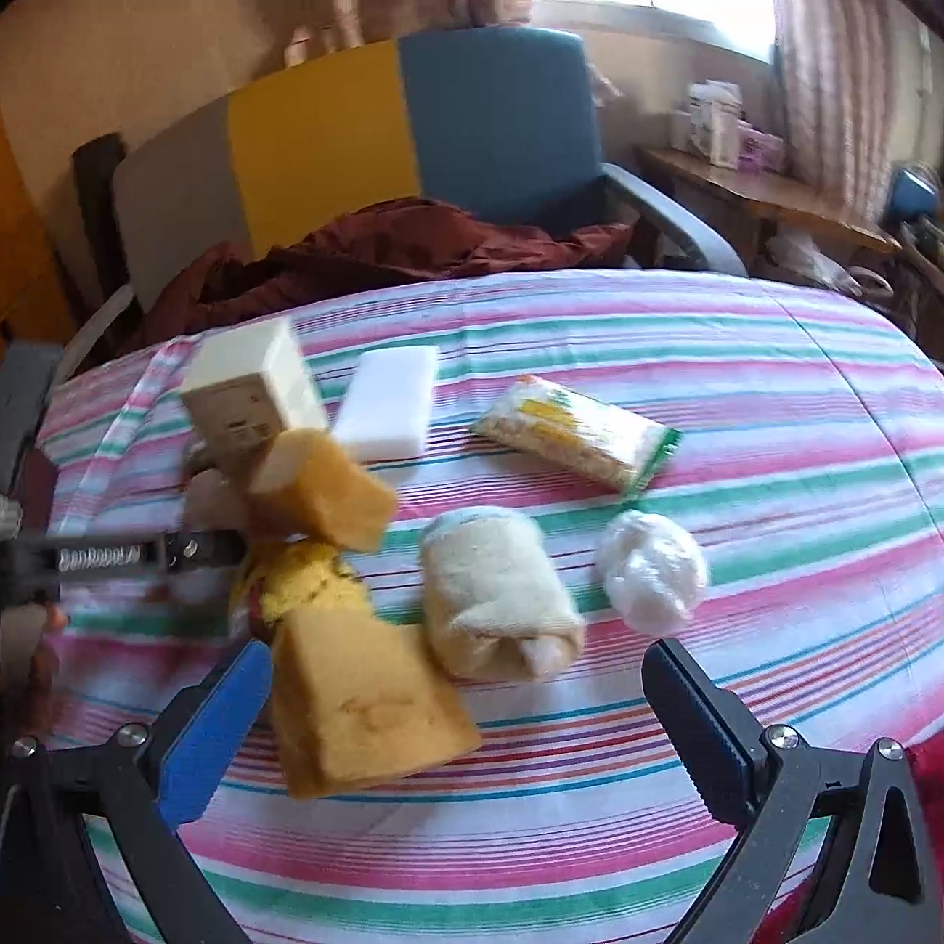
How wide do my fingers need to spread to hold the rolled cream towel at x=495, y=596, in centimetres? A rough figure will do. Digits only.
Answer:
6
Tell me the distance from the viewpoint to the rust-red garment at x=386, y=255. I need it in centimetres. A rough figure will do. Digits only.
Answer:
46
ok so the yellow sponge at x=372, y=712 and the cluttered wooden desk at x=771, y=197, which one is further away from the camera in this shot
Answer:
cluttered wooden desk
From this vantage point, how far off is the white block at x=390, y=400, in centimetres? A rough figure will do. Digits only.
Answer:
27
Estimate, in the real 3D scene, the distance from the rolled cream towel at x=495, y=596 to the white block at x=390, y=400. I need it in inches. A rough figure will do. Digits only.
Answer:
6
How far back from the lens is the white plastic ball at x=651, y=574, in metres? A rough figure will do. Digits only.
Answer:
0.17
